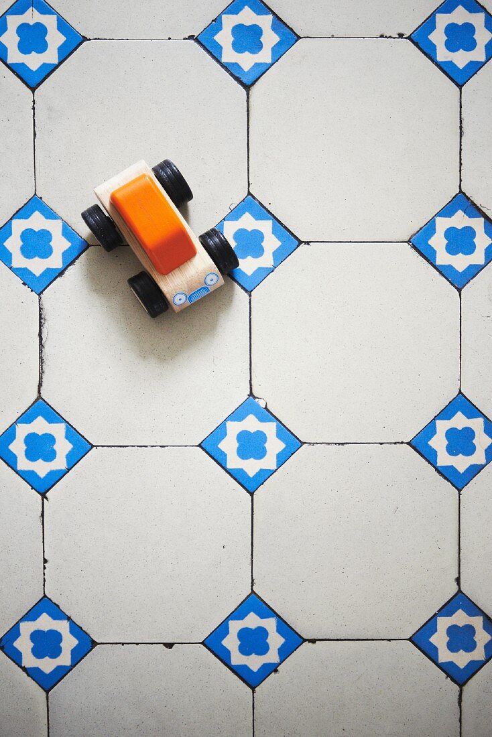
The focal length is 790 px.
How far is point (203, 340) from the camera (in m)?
0.596
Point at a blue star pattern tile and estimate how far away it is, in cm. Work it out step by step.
Location: (253, 640)
Edge pixels: (204, 643), (301, 638)
Apparent span = √((301 - 204)² + (643 - 638)²) = 97 px
Physical span ≈ 7.4 cm
Depth = focal length · physical span / apparent span = 790 · 7.4 / 97 = 60.3 cm
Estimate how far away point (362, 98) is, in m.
0.597
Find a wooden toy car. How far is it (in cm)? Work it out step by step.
Location: (160, 237)
Edge pixels: (116, 177), (203, 296)
Apparent span = √((203 - 116)² + (296 - 177)²) = 147 px
Physical span ≈ 10.6 cm
Depth = focal length · physical span / apparent span = 790 · 10.6 / 147 = 57.0 cm
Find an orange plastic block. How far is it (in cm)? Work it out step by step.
Location: (154, 223)
Edge pixels: (127, 182), (181, 264)
Apparent span = √((181 - 127)² + (264 - 182)²) = 98 px
Physical span ≈ 6.9 cm
Depth = focal length · physical span / apparent span = 790 · 6.9 / 98 = 55.6 cm
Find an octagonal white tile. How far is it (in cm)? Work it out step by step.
Location: (354, 139)
Edge pixels: (250, 133), (458, 145)
Apparent span = √((458 - 250)² + (145 - 133)²) = 208 px
Physical span ≈ 15.7 cm
Depth = focal length · physical span / apparent span = 790 · 15.7 / 208 = 59.6 cm
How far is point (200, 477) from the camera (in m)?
0.596
